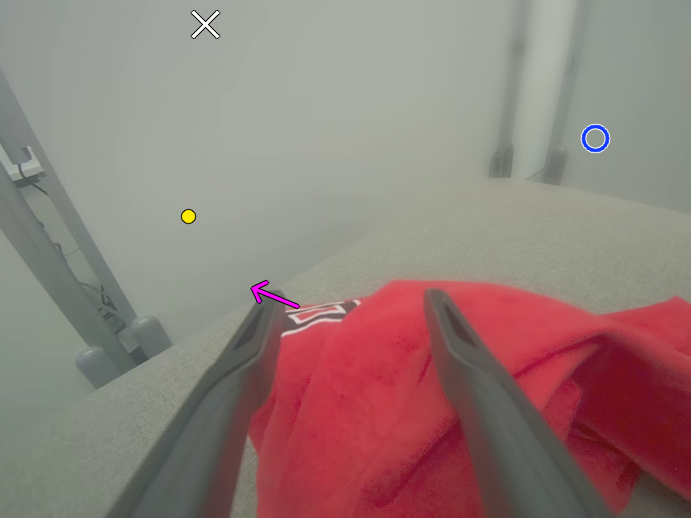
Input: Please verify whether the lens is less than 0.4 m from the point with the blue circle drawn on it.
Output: no
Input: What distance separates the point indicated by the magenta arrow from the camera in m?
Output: approx. 0.647 m
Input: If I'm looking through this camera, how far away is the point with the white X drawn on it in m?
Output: approx. 0.435 m
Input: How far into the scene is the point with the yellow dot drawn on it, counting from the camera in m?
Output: approx. 0.520 m
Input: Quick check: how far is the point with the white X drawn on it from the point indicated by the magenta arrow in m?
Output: approx. 0.405 m
